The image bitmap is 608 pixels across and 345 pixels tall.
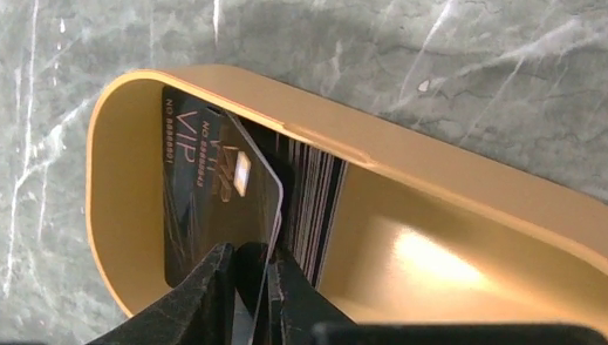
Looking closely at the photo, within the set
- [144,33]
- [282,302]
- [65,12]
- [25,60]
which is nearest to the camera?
[282,302]

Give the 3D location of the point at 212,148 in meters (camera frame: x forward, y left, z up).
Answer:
(0.173, 0.032, 0.008)

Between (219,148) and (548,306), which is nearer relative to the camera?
(548,306)

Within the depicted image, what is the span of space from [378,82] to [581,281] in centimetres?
8.1

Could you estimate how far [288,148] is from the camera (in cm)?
16.0

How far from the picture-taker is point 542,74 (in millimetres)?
139

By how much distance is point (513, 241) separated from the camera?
14.9 cm

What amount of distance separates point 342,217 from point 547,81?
7.6cm

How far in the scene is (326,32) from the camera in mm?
170

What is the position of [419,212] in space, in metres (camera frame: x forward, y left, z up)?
(0.163, -0.036, -0.013)

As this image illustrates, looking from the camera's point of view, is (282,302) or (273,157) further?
(273,157)

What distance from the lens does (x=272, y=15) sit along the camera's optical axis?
180 mm

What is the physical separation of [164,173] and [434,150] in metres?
0.104

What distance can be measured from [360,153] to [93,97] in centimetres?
17.2

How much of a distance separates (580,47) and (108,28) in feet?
0.616

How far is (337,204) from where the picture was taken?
0.542 feet

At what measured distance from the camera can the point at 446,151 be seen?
146mm

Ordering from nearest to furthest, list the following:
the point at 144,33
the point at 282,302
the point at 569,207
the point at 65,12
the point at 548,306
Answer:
the point at 282,302 < the point at 569,207 < the point at 548,306 < the point at 144,33 < the point at 65,12

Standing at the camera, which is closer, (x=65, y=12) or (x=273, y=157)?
(x=273, y=157)

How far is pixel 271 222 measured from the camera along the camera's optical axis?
0.159 m

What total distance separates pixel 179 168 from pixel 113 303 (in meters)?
0.137

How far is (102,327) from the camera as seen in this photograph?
0.971ft

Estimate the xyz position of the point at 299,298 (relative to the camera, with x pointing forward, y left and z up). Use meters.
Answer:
(0.101, 0.001, -0.025)
